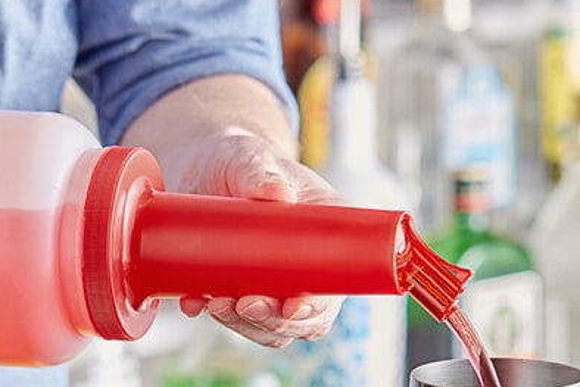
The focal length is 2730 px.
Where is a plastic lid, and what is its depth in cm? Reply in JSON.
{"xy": [114, 240], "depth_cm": 112.4}
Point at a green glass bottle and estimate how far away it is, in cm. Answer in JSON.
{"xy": [487, 286], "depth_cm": 218.1}
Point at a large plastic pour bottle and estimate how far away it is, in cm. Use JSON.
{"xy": [21, 237], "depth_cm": 112.4}
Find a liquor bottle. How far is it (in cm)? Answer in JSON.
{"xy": [359, 330], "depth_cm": 204.7}
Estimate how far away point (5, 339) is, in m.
1.144
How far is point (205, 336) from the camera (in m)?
2.070
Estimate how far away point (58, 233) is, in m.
1.130
